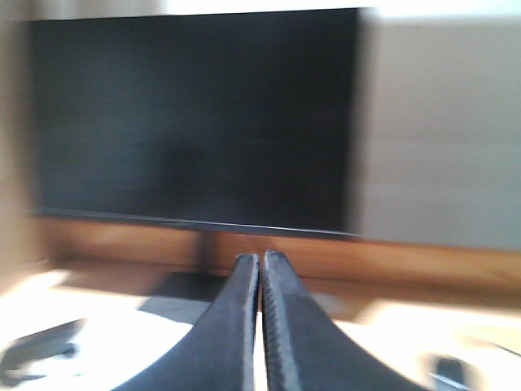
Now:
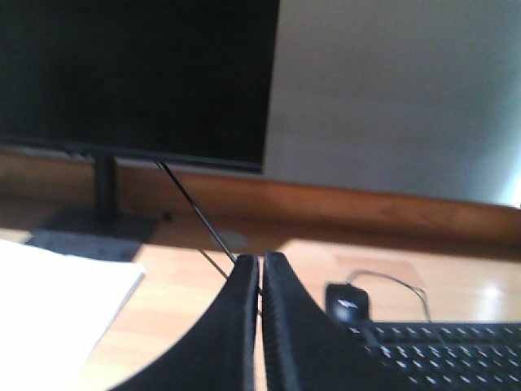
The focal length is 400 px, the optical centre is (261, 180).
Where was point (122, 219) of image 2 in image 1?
[221, 283]
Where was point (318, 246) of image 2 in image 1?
[419, 310]
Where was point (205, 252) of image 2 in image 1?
hidden
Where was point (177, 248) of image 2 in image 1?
hidden
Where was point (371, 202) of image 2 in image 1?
[475, 260]
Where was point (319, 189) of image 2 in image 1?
[415, 247]
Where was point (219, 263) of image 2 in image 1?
hidden
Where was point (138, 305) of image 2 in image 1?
hidden
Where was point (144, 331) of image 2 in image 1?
out of view
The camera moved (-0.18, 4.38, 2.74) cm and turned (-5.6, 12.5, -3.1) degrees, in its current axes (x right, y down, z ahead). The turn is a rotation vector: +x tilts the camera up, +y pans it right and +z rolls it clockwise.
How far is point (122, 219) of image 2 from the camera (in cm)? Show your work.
In image 1: (221, 283)
Lens distortion: small
With the camera's turn undone = (221, 283) rotated by (5.6, -12.5, 3.1) degrees = (126, 241)
Parallax in y = 241 - 219 = 22 px
Pixels from centre = 241 - 180 = 61 px
Depth = (focal length * move down - pixels from centre * move ahead) / parallax = (400 * 4.38 - 61 * 2.74) / 22 = (1752 - 167.14) / 22 = 1584.86 / 22 = 72.0 cm
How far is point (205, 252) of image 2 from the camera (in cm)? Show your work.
In image 1: hidden, so can't triangulate
Depth by eye ~ 67.2 cm
